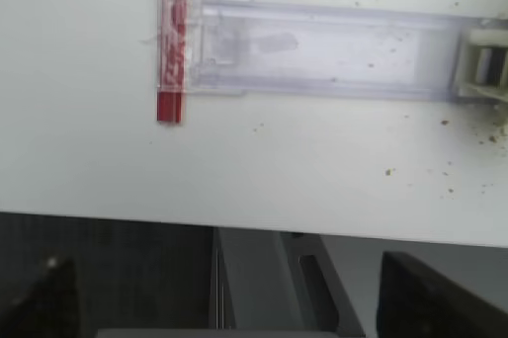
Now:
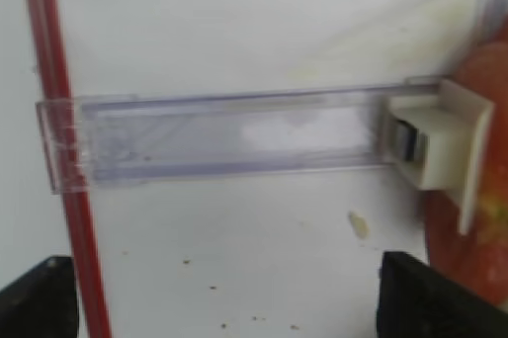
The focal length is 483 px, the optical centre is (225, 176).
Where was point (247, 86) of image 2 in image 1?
out of view
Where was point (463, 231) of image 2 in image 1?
out of view
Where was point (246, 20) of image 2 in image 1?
out of view
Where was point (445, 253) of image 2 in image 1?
out of view
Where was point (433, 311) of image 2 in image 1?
on the gripper
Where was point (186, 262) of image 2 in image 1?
out of view
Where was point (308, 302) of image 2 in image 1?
out of view
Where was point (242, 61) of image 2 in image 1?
out of view
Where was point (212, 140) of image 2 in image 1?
out of view
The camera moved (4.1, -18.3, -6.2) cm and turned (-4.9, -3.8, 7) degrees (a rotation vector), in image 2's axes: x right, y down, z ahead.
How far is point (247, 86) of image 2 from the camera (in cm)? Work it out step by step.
In image 1: out of view, so can't triangulate
Depth: about 19.0 cm
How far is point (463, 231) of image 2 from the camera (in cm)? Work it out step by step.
In image 1: out of view, so can't triangulate
Depth: about 15.8 cm
